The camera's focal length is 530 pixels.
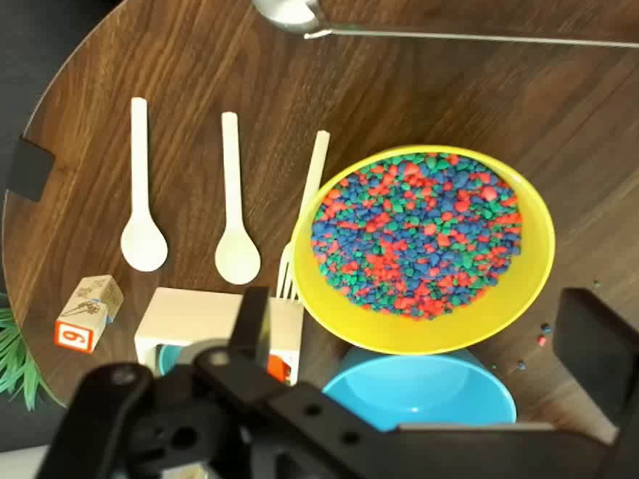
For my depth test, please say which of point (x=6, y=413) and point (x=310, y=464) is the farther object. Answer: point (x=6, y=413)
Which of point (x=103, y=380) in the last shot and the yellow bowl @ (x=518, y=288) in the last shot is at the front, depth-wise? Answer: point (x=103, y=380) in the last shot
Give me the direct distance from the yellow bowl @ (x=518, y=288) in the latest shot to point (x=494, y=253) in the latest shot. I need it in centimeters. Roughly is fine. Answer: 3
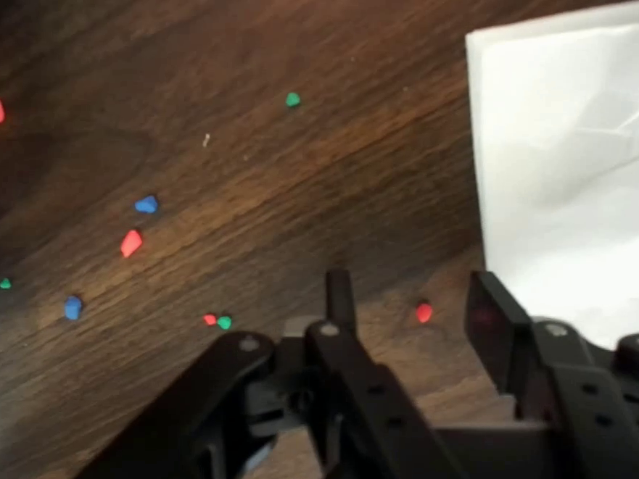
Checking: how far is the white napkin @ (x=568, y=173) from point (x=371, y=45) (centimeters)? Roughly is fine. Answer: 7
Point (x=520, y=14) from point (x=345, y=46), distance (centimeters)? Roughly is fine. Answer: 5
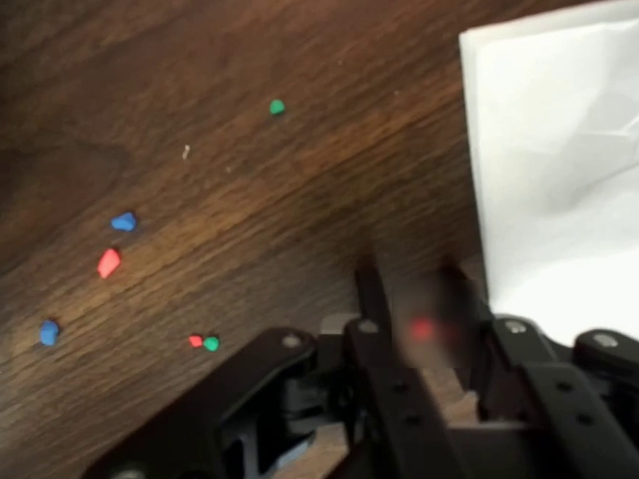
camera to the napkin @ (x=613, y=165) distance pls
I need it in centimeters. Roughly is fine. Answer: 15
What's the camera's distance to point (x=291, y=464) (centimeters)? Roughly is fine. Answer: 20
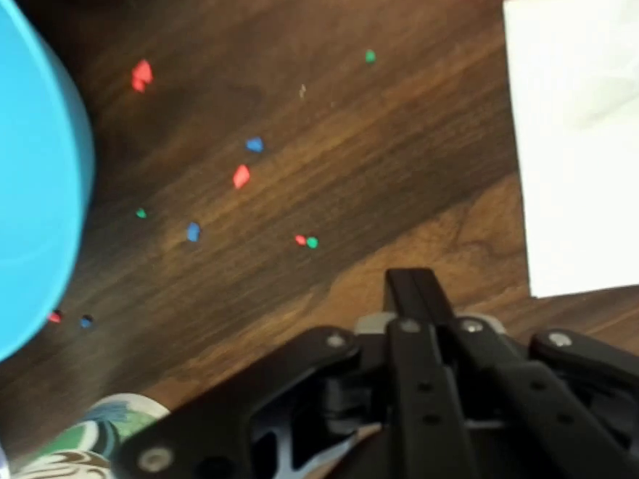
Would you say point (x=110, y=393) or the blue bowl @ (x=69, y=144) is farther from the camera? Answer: point (x=110, y=393)
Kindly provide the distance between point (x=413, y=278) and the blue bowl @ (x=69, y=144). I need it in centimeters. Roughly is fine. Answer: 12
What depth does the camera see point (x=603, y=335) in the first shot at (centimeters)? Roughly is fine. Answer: 13
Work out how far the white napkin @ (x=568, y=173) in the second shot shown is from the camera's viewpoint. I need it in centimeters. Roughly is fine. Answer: 17
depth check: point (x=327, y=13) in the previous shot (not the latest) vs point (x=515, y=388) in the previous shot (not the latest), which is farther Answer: point (x=327, y=13) in the previous shot (not the latest)
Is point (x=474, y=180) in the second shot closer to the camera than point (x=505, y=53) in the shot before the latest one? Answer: no
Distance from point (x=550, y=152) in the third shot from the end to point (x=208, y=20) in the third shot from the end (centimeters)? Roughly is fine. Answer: 11
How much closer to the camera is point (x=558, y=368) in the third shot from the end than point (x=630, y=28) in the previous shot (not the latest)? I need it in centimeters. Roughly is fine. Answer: 4
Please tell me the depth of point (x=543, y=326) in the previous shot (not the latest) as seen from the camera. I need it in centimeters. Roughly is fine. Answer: 17
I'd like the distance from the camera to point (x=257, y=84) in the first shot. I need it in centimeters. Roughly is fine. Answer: 36
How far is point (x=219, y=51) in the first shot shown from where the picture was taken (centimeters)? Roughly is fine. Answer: 35
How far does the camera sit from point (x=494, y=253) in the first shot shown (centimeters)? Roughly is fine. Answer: 38
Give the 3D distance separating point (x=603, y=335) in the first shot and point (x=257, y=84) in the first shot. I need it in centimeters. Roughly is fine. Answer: 28
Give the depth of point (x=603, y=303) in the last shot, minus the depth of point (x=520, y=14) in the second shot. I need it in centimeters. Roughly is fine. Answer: 8
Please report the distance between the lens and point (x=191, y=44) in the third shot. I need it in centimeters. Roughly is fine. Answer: 15
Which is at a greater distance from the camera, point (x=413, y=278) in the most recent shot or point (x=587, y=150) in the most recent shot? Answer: point (x=587, y=150) in the most recent shot
